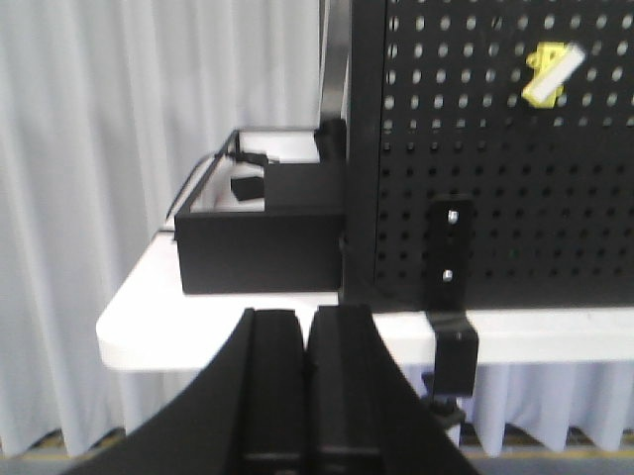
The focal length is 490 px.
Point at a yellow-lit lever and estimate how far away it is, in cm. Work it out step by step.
Position in the image: (553, 61)
Edge pixels: (528, 101), (565, 43)
Apparent span = √((565 - 528)² + (101 - 43)²) = 69 px
Actual span ≈ 4.3 cm
Depth = focal length · actual span / apparent span = 490 · 4.3 / 69 = 30.5 cm
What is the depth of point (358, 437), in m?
0.073
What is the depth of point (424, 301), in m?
0.366
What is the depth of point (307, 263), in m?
0.390
